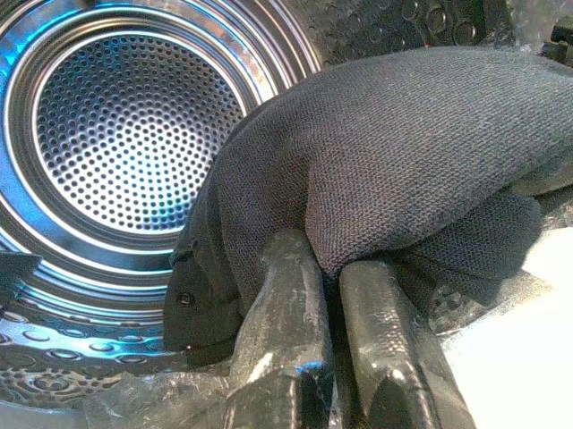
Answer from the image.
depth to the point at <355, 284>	3 inches
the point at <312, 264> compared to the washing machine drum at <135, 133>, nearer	the point at <312, 264>
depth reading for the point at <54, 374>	14 inches
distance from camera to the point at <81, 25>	20 inches
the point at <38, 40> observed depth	19 inches
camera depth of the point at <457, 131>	3 inches
